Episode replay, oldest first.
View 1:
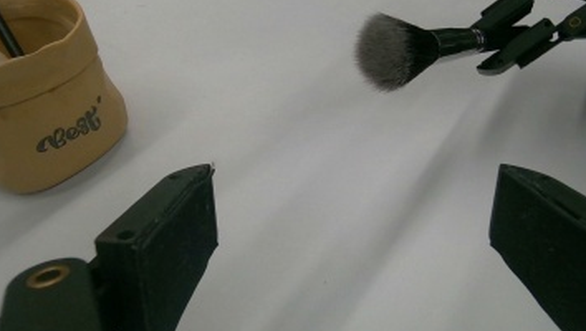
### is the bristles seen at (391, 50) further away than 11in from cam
No.

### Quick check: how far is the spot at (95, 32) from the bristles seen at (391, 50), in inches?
10.9in.

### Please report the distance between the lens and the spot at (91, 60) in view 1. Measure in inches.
7.5in.

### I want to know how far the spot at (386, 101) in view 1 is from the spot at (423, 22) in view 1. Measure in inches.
5.3in.

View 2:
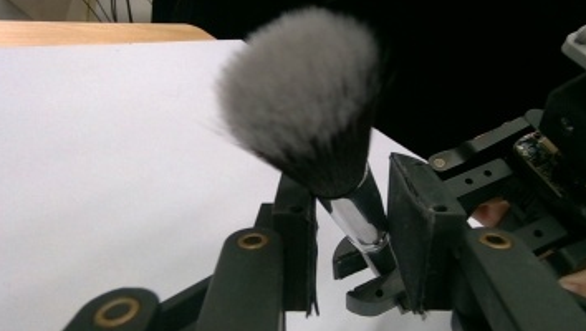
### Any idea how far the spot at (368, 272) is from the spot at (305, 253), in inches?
8.6in.

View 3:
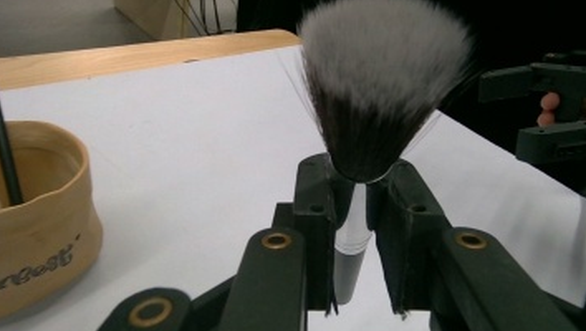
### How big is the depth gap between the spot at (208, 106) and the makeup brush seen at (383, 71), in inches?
13.0in.

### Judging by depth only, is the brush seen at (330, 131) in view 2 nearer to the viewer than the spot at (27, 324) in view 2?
Yes.

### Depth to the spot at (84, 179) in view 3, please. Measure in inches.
7.6in.

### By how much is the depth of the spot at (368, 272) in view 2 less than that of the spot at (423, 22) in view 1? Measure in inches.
2.9in.

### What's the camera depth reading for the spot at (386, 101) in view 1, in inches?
10.9in.

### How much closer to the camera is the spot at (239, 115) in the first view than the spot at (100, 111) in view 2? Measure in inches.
2.5in.

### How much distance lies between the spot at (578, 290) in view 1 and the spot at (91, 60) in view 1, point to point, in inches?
8.5in.

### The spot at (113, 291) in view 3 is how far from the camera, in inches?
8.9in.

